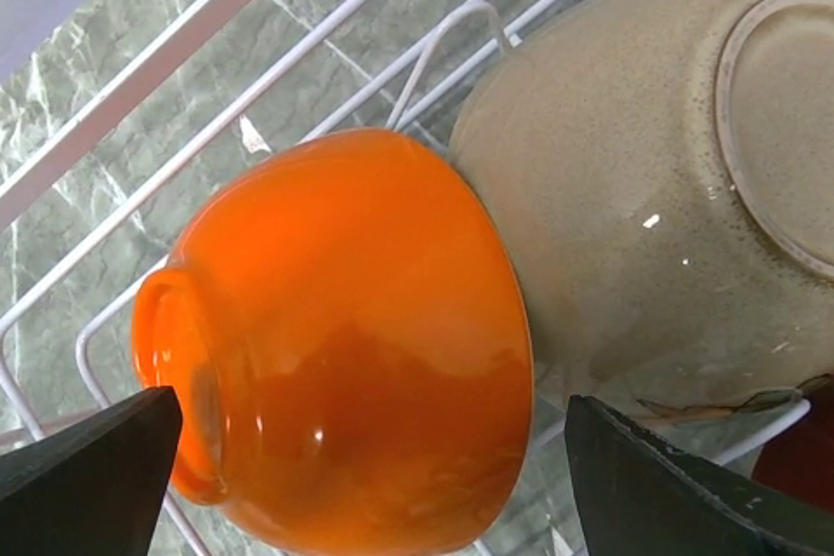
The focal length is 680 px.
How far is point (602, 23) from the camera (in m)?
0.140
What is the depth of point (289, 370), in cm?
13.8
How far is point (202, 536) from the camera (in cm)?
27.0
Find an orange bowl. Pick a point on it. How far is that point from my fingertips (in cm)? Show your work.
Where the fingertips would meet: pixel (370, 408), depth: about 14.9 cm
Orange bowl: pixel (367, 343), depth: about 13.7 cm
Forward = object depth - fingertip depth = 13.7 - 14.9 = -1.2 cm
Right of the fingertips: about 0.0 cm
Down from the fingertips: about -1.5 cm
Total distance = sqrt(forward^2 + right^2 + down^2) = sqrt((-1.2)^2 + 0.0^2 + (-1.5)^2) = 1.9 cm
